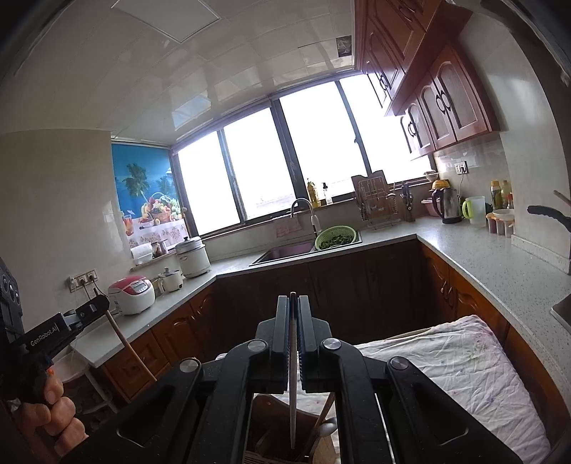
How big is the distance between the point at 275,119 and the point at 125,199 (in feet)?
5.36

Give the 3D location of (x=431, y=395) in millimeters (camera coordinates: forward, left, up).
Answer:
(44, -43, -45)

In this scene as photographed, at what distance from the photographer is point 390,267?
125.1 cm

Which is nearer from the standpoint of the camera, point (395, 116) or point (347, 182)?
point (395, 116)

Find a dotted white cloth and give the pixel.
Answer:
(463,360)

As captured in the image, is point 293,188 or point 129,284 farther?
point 293,188

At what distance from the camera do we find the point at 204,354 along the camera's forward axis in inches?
50.01

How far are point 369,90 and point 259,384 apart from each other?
2.33 meters

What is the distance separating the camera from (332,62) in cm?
142.4

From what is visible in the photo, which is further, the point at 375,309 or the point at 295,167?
the point at 295,167

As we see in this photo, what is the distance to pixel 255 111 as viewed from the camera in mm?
1940

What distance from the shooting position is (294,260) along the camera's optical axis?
4.644ft

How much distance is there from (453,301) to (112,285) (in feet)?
6.24

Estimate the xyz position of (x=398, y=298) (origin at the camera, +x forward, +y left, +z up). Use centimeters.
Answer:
(127.6, -69.8, -34.4)

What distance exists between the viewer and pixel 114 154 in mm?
1420

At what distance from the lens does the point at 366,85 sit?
1627mm

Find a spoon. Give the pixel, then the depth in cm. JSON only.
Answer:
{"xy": [326, 427], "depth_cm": 19.9}

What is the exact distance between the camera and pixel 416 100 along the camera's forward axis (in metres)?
1.00

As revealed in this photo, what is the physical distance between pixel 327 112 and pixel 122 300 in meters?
2.26

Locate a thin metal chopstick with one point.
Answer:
(293, 388)
